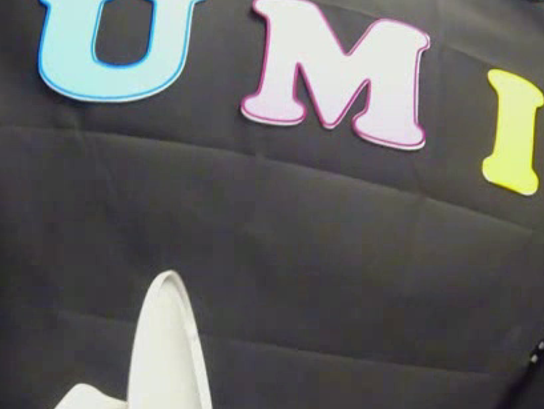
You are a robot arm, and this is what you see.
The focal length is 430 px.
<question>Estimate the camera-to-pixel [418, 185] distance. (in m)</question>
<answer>0.885 m.</answer>
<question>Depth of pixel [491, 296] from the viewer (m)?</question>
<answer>0.935 m.</answer>
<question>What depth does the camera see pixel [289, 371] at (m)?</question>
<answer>0.906 m.</answer>
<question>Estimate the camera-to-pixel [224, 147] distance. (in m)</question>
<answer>0.837 m.</answer>
